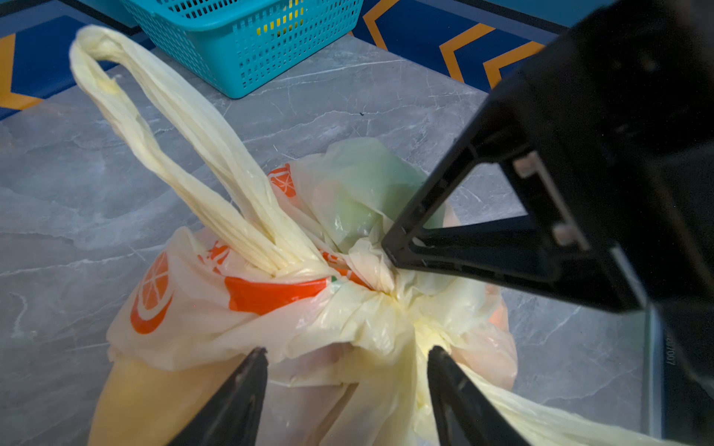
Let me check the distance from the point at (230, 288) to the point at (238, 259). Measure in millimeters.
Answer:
About 12 millimeters
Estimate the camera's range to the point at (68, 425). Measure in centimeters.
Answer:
About 17.4 centimeters
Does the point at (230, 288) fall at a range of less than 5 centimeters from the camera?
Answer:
Nope
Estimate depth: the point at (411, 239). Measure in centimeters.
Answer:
About 11.1 centimeters
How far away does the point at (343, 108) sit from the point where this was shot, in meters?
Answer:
About 0.354 meters
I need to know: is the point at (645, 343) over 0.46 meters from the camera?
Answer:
Nope
